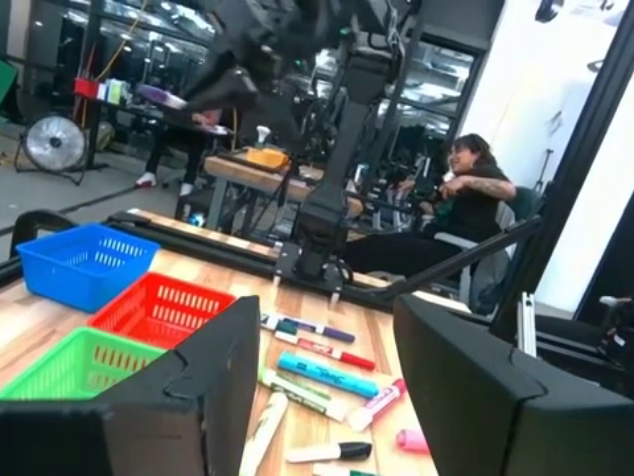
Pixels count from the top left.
Q1. If the picture were rotated 270 degrees clockwise, would the blue marker at (296, 364) appear above or below the pink cap at (411, 440)? Format: JSON
A1. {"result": "below"}

Q2. From the camera's angle, does the pink cap at (411, 440) head right if it's pushed at the blue marker at (296, 364)? Format: JSON
A2. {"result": "no"}

Q3. If the right side of the image is trimmed away right up to the gripper, is the pink-capped marker at (363, 415) removed? Format: JSON
A3. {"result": "yes"}

